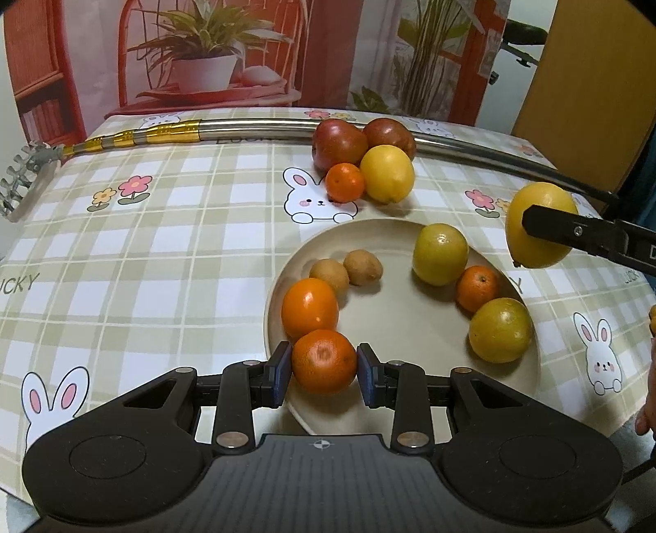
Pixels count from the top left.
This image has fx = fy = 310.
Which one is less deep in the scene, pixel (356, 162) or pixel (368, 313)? pixel (368, 313)
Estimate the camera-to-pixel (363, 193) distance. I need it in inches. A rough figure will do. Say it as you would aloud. twelve inches
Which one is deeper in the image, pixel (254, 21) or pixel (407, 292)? pixel (254, 21)
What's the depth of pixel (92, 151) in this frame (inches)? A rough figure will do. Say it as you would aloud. thirteen inches
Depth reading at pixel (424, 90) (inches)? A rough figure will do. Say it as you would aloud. twenty-five inches
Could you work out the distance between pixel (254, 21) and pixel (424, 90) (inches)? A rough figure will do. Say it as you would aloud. seventeen inches
